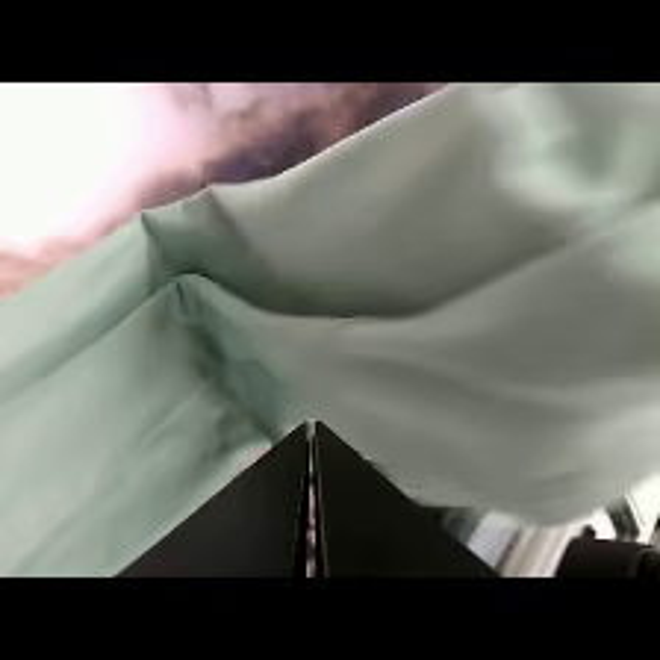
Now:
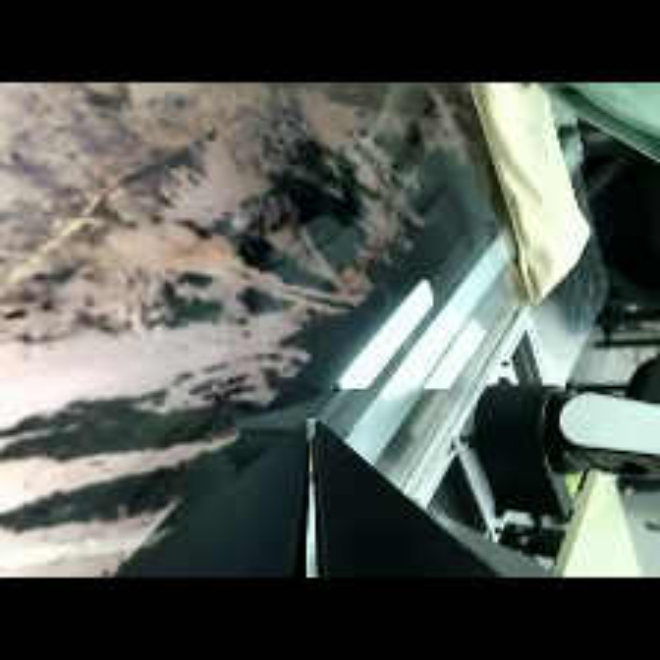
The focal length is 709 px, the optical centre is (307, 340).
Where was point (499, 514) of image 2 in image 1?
out of view
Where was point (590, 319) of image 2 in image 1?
out of view
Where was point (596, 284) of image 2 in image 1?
out of view
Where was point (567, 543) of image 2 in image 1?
out of view
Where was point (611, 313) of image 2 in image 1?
out of view
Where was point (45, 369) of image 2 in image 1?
out of view
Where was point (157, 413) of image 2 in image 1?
out of view
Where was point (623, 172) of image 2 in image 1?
out of view
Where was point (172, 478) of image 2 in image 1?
out of view
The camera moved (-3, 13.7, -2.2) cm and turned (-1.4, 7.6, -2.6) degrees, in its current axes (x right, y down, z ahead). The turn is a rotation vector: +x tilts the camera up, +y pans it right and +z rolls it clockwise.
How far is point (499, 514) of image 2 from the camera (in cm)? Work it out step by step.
In image 1: out of view, so can't triangulate
Depth ≈ 72.9 cm
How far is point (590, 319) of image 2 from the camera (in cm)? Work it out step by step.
In image 1: out of view, so can't triangulate
Depth ≈ 105.6 cm
